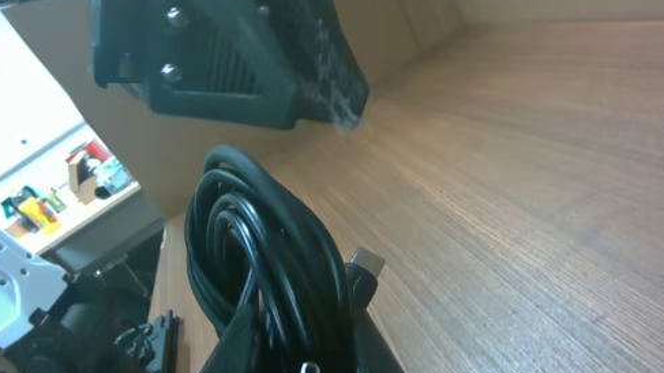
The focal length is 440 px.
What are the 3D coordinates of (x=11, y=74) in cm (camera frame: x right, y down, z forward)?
(-145.6, -51.0, 189.7)

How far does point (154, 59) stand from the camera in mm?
160

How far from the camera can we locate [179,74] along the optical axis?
15.9 centimetres

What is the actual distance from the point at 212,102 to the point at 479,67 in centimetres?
67.6

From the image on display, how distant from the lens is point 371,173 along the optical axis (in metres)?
0.64

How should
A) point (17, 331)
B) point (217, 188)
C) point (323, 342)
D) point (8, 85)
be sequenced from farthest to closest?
1. point (8, 85)
2. point (17, 331)
3. point (217, 188)
4. point (323, 342)

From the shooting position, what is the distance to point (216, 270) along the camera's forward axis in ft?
0.39

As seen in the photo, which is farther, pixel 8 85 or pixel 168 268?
pixel 8 85

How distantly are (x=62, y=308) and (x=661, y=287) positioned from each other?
46.4cm

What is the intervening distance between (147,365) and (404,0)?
0.81m

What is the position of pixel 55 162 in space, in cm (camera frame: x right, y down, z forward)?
(-130.9, -11.2, 201.0)

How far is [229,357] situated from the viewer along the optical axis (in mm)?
70

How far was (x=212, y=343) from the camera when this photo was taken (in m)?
0.50

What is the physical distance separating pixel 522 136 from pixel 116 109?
0.73m

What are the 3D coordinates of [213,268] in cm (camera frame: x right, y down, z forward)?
(-3.3, 2.2, 12.0)

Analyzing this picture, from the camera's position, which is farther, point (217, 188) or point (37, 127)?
point (37, 127)

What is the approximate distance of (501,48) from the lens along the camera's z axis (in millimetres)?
754

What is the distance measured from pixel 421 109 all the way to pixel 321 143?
0.21 meters

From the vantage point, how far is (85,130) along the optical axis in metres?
2.04

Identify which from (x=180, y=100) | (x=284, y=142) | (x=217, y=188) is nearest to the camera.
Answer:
(x=217, y=188)

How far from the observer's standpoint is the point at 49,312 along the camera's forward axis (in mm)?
370

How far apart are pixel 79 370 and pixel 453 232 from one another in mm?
367

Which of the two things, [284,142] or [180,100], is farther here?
[284,142]
